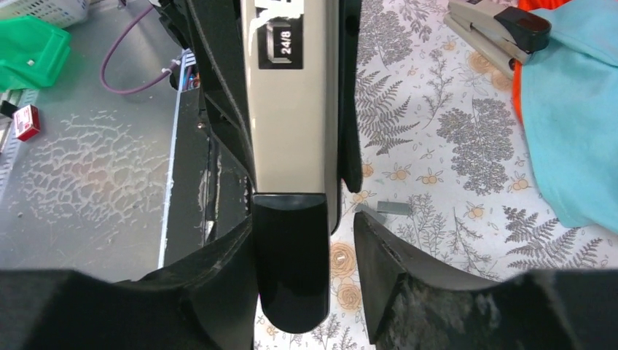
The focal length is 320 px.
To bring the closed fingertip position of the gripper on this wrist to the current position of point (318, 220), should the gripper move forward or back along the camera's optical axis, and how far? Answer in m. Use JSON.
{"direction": "back", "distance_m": 0.041}

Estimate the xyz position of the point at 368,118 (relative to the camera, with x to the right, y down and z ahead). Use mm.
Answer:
(77, -82, 431)

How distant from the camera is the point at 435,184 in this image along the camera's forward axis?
1.228ft

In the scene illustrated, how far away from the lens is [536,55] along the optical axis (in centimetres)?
37.8

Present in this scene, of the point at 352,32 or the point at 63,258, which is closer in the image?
the point at 352,32

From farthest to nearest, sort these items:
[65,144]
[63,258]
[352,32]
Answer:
1. [65,144]
2. [63,258]
3. [352,32]

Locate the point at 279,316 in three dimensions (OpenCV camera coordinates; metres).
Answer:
(-0.013, 0.055, 0.125)

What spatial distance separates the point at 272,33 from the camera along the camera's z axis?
0.10m

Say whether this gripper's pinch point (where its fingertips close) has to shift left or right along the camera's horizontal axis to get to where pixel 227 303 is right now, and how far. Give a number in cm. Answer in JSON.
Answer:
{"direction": "left", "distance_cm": 2.1}

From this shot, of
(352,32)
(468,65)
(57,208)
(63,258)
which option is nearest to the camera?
(352,32)

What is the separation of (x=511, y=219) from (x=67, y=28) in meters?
0.94

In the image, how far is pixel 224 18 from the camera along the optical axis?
0.462 feet

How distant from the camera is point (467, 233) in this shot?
345 mm

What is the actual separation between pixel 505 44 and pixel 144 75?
0.59m

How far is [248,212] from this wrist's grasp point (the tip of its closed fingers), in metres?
0.28

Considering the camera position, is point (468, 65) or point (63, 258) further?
point (63, 258)

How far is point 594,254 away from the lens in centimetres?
31.0

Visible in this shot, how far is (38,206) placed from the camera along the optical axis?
517 mm

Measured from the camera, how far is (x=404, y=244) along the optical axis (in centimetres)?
10.0

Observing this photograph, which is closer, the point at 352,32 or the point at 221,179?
the point at 352,32

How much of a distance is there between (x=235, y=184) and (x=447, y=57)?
0.34 metres

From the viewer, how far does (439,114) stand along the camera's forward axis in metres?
0.41

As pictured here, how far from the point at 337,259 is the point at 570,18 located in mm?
382

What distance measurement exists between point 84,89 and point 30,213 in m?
0.25

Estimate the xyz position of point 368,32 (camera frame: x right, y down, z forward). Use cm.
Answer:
(8.8, -22.8, 49.1)

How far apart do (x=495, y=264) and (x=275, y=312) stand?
292 millimetres

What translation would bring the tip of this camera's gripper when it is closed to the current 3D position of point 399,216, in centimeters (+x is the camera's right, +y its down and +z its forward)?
(10.3, 2.6, 22.1)
